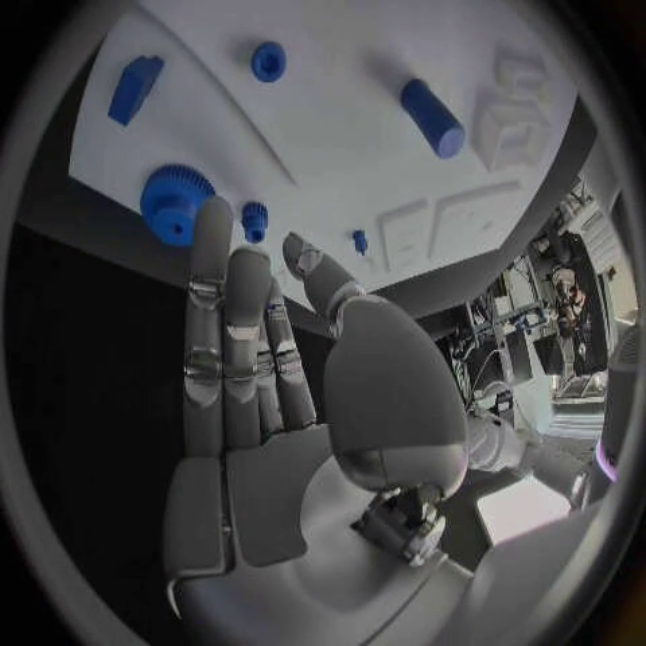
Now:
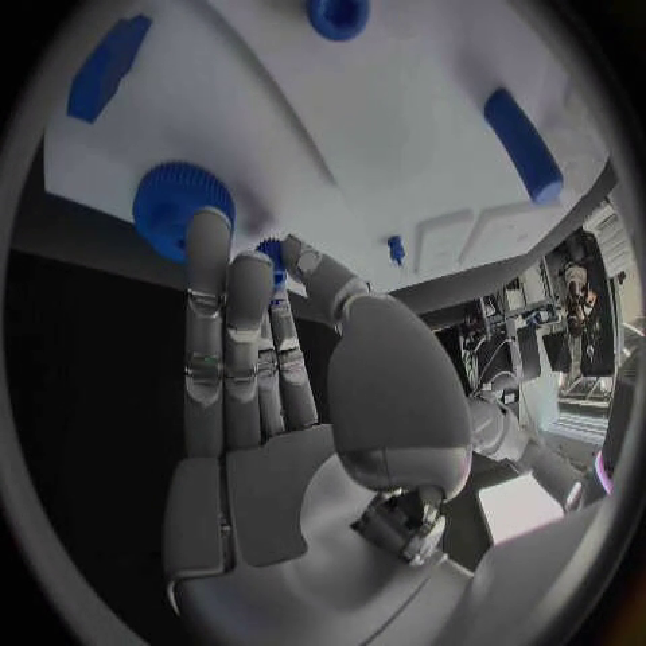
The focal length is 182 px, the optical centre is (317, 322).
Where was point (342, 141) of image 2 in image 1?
[294, 148]
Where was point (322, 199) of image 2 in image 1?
[289, 197]
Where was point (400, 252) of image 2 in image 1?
[364, 245]
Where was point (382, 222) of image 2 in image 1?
[345, 216]
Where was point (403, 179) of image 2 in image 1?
[351, 175]
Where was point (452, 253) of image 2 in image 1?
[418, 248]
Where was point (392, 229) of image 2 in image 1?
[355, 223]
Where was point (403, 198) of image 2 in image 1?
[356, 192]
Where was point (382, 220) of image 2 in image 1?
[343, 214]
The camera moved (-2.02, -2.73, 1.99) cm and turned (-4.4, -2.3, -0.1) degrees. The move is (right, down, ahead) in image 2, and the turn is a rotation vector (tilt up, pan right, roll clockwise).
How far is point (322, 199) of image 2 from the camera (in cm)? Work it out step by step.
Same point in image 1: (289, 197)
Lens distortion: too large to triangulate
Depth by eye ≈ 10.5 cm
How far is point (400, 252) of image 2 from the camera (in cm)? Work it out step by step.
Same point in image 1: (364, 245)
Lens distortion: too large to triangulate
Depth by eye ≈ 14.7 cm
